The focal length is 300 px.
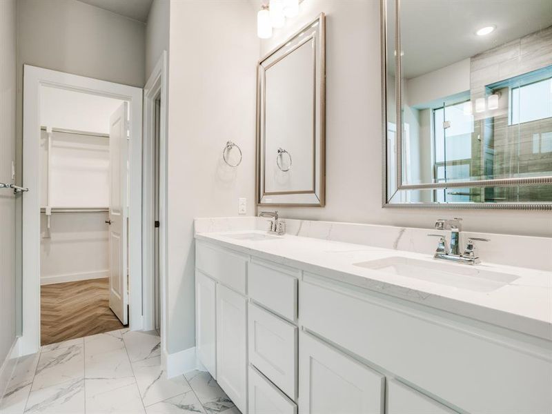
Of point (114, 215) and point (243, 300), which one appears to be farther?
point (114, 215)

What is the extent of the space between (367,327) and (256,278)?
56 cm

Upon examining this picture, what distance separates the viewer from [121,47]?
2.43 meters

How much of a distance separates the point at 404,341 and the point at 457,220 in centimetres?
54

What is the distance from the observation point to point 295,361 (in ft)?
3.38

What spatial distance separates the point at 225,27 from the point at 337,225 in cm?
154

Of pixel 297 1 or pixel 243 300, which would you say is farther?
pixel 297 1

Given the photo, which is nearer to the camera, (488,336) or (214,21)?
(488,336)

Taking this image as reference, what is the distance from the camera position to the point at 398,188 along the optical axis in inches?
51.7

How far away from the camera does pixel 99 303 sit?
311 centimetres

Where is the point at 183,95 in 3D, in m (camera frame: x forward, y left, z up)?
(1.84, 0.57, 0.69)

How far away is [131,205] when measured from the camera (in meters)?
2.43

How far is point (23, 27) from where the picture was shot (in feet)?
6.81

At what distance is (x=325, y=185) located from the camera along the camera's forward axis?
1685mm

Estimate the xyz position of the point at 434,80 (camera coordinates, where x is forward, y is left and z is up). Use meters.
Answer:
(1.22, -0.65, 0.52)

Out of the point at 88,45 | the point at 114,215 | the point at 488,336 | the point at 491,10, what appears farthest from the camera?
the point at 114,215

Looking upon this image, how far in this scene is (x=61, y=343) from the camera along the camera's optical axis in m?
2.21

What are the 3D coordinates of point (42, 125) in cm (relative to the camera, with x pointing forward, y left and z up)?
(365, 285, 100)

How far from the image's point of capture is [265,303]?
1.18 metres

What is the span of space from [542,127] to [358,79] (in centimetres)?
81

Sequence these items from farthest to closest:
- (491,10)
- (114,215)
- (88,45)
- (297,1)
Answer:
1. (114,215)
2. (88,45)
3. (297,1)
4. (491,10)

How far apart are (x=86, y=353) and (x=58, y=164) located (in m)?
2.73

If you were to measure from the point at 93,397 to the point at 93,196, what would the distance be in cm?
303
